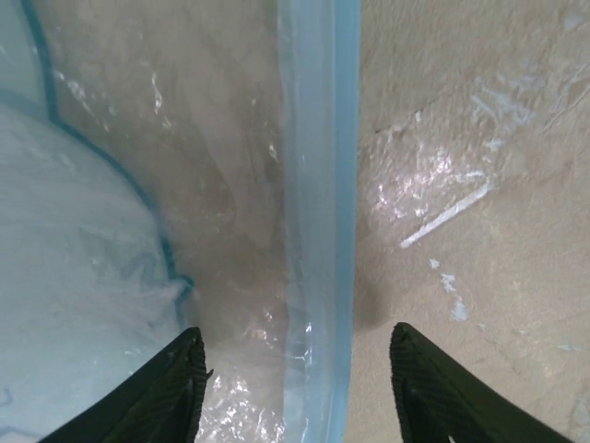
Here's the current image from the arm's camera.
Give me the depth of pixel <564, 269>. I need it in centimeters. 10.0 centimeters.
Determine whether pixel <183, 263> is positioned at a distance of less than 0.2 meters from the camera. Yes.
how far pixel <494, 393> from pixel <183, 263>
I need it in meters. 0.070 meters.
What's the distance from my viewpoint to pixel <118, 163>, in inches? 3.0 inches.
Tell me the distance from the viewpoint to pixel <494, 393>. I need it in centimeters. 6.1 centimeters.
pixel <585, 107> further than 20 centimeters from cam No.
